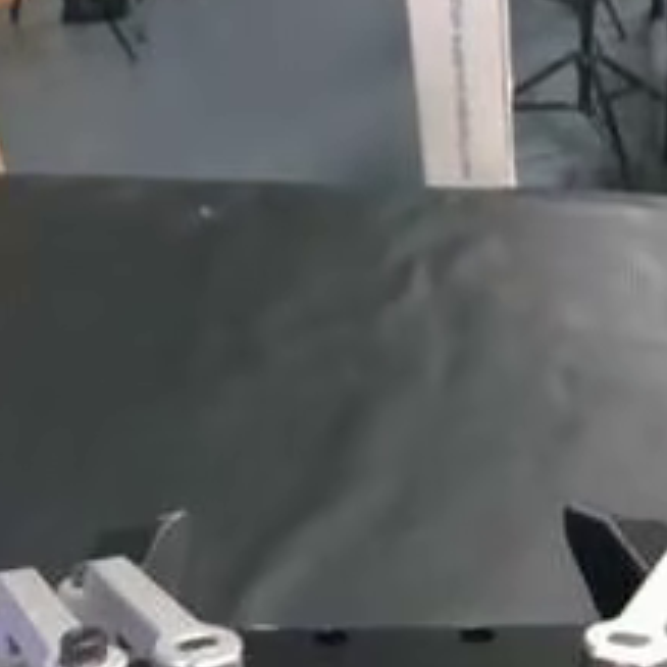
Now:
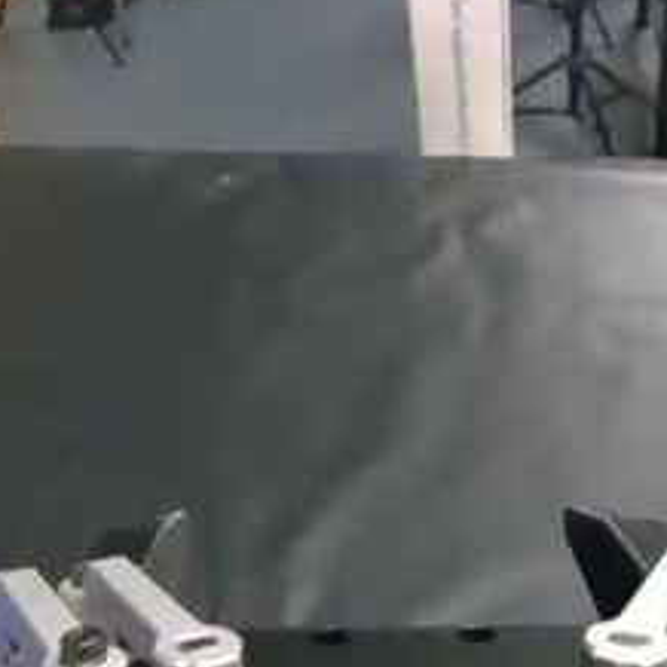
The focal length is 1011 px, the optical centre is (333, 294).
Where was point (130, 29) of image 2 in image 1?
[143, 24]
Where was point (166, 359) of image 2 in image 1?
[135, 400]
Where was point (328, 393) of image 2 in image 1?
[289, 437]
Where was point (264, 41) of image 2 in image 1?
[278, 34]
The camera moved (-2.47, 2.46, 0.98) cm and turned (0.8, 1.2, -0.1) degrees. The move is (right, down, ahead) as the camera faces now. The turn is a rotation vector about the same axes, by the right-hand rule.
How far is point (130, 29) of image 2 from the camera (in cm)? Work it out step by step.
In image 1: (143, 24)
Lens distortion: small
Without the rotation = (143, 24) rotated by (-0.8, -1.2, 0.1) degrees = (122, 38)
Shift in y = 38 − 29 = 9 px, too small to triangulate
Depth ≈ 372.6 cm
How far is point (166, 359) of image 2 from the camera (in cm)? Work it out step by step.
In image 1: (135, 400)
Lens distortion: small
Without the rotation = (135, 400) rotated by (-0.8, -1.2, 0.1) degrees = (112, 414)
Shift in y = 414 − 359 = 55 px
Pixels from centre = 414 − 294 = 120 px
Depth = (focal length × move down − pixels from centre × move ahead) / shift = (1011 × 2.46 − 120 × 0.98) / 55 = (2487.06 − 117.6) / 55 = 2369.46 / 55 = 43.1 cm
